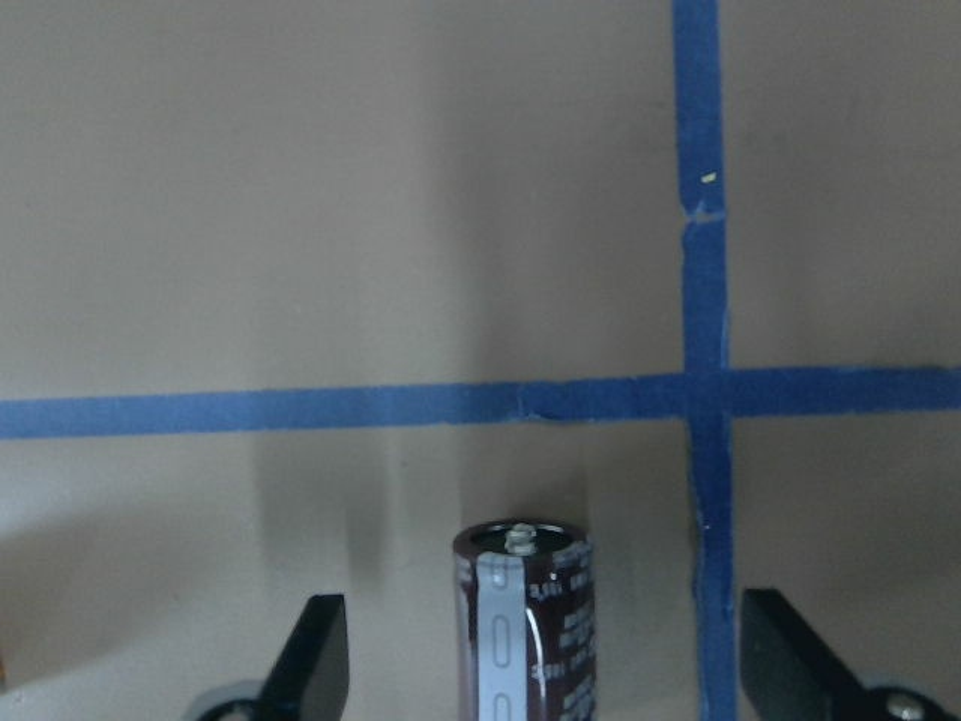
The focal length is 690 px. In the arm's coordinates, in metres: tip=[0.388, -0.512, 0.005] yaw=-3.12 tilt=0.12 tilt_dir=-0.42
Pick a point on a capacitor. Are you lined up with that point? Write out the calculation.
Capacitor: at (523, 622)
Spot straight below the gripper: (538, 612)
Offset right in the image ≈ -0.002 m
Offset up in the image ≈ 0.009 m
Image right, in the arm's axes = (cos(yaw), sin(yaw)) = (cos(-3.12), sin(-3.12)) = (-1.000, -0.022)
Image up, in the arm's axes = (-sin(yaw), cos(yaw)) = (0.022, -1.000)
Move = offset right × image right + offset up × image up = -0.002 × (-1.000, -0.022) + 0.009 × (0.022, -1.000) = (0.002, -0.009) m
Target = tip + move = (0.388, -0.512) + (0.002, -0.009) = (0.390, -0.521) m
Length of the move = √(0.002² + (-0.009)²) = 0.009 m
Lined up (within 0.02 m)? 0.009 < 0.02, so yes
